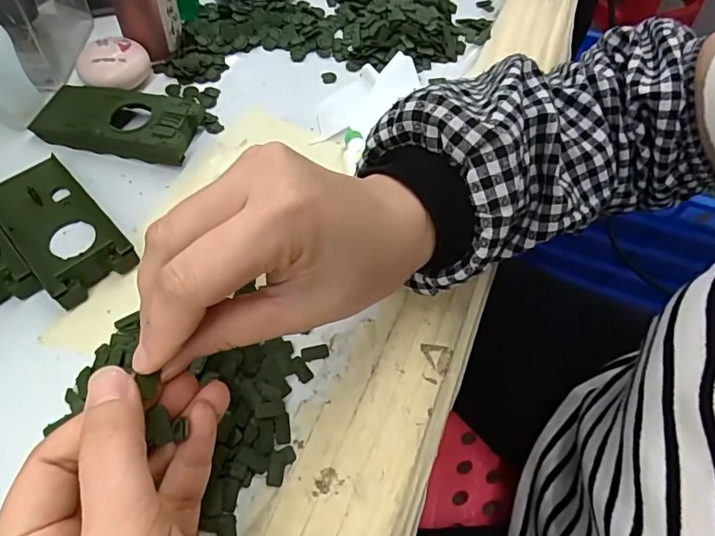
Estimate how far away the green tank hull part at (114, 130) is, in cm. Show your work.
Edges: (42, 108), (194, 136)
Physical size ≈ 10.1 cm
Size in pixels = sqrt((194 - 42)^2 + (136 - 108)^2) = 155 px
Focal length ≈ 490 px
Depth = focal length * physical size / size in pixels = 490 * 10.1 / 155 = 31.9 cm
